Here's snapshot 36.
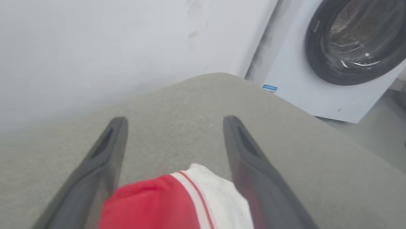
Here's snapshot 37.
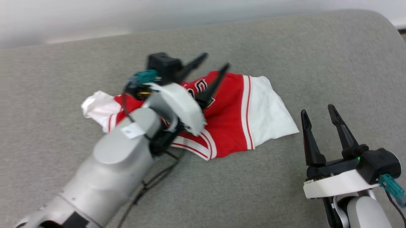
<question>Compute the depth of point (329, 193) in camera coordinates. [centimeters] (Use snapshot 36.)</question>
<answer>roughly 35.3 cm</answer>
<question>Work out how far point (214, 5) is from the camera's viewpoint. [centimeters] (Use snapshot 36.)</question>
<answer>roughly 62.9 cm</answer>
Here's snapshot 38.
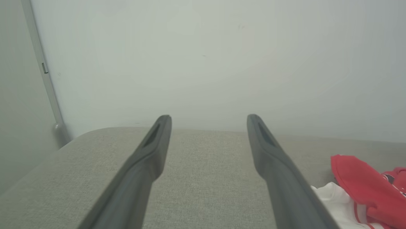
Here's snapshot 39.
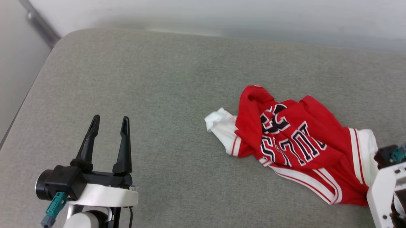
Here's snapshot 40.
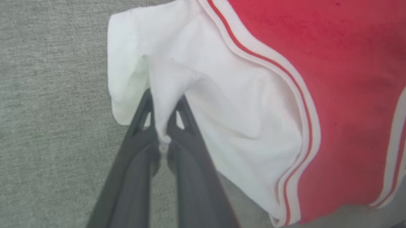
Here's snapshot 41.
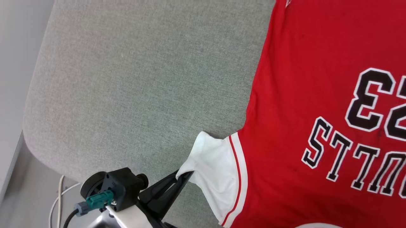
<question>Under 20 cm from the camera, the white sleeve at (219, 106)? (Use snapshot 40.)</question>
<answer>yes</answer>
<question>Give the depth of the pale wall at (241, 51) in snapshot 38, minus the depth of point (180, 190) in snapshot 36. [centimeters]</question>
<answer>30.6 cm</answer>
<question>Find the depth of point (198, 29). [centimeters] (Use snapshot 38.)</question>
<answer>roughly 56.4 cm</answer>
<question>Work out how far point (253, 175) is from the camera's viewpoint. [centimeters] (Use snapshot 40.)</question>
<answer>roughly 15.5 cm</answer>
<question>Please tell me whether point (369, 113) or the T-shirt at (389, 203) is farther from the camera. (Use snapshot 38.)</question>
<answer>point (369, 113)</answer>
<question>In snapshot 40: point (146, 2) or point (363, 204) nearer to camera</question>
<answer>point (146, 2)</answer>
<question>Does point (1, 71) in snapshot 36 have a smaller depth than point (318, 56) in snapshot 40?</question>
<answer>no</answer>
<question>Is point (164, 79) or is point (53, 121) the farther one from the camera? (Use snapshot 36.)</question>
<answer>point (164, 79)</answer>
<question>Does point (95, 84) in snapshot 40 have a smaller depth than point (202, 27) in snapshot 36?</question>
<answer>yes</answer>
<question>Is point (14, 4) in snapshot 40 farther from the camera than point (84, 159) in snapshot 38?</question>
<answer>no</answer>
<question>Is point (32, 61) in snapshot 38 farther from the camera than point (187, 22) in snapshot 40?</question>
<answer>yes</answer>
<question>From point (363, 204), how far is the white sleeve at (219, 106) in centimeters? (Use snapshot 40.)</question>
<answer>roughly 11.8 cm</answer>
